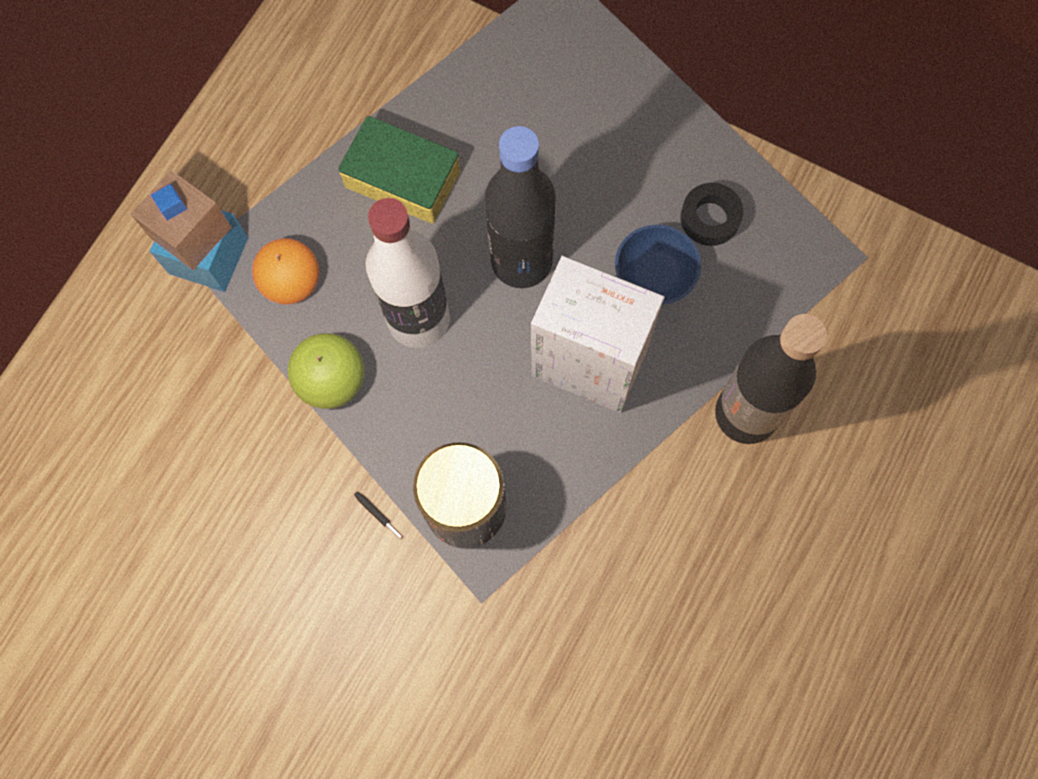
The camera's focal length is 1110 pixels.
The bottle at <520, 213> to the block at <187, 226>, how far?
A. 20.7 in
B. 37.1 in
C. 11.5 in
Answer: C
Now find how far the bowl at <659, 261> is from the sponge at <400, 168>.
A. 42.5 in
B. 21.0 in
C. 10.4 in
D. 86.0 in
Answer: C
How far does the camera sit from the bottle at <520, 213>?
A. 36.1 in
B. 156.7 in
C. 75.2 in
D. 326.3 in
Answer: A
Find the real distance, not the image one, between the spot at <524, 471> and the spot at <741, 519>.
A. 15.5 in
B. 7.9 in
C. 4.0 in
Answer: B
